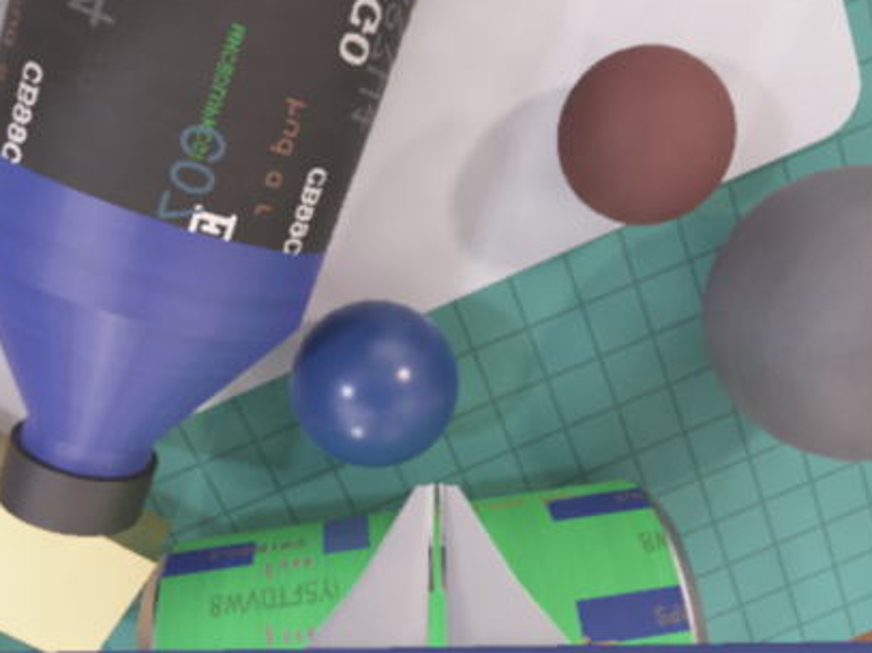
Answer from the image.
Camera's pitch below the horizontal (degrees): 74°
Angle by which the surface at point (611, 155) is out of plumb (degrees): 50°
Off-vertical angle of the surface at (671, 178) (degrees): 67°
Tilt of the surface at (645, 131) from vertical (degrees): 69°
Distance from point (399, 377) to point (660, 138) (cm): 7.3 cm
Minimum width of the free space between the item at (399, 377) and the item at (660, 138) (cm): 4.4 cm
